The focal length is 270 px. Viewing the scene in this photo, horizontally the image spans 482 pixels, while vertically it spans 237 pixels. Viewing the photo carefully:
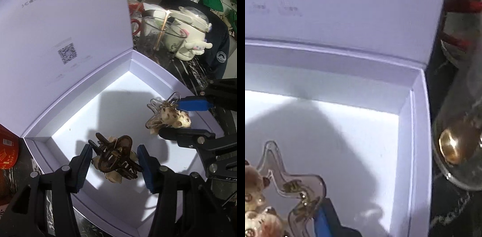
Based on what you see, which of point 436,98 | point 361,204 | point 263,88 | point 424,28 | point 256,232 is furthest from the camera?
point 436,98

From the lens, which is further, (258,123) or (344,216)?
(258,123)

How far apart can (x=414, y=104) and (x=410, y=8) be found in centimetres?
6.7

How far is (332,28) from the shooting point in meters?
0.160

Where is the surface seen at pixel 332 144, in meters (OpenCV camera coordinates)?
(-0.022, 0.019, 0.197)

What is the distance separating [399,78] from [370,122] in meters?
0.045

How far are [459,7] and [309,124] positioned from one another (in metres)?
0.147

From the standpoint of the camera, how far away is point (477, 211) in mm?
195

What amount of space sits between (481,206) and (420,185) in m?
0.082

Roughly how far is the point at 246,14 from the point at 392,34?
0.091 metres

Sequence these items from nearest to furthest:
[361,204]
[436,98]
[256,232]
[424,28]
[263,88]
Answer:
1. [256,232]
2. [424,28]
3. [361,204]
4. [263,88]
5. [436,98]

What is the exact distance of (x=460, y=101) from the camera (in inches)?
6.68

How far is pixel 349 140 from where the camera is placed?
0.202 metres

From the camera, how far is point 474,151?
0.166 metres

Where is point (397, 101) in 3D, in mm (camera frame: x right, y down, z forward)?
(26, -12, 205)

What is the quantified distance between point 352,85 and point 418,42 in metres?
0.057

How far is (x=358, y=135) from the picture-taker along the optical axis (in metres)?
0.205

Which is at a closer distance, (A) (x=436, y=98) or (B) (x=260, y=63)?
(B) (x=260, y=63)

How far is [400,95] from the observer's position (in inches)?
7.82

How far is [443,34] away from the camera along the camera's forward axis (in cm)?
21.0

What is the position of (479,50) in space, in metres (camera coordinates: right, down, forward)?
(0.068, -0.037, 0.143)

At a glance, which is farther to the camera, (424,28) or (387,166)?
(387,166)

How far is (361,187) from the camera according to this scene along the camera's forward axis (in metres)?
0.185
